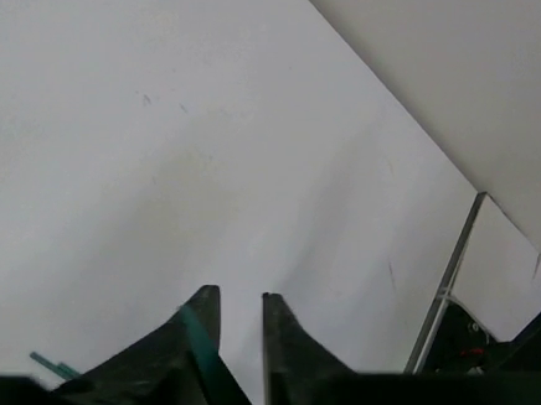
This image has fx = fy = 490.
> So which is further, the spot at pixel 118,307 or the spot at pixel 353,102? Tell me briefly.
My answer is the spot at pixel 353,102.
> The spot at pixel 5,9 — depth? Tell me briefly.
It's about 43.5 cm away.
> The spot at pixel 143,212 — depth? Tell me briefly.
43.8 cm from the camera.
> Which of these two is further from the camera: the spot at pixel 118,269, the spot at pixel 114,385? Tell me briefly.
The spot at pixel 118,269 is the farther one.
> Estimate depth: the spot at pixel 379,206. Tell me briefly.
60.2 cm.
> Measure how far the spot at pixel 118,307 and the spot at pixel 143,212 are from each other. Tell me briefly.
Somewhere around 8.9 cm.
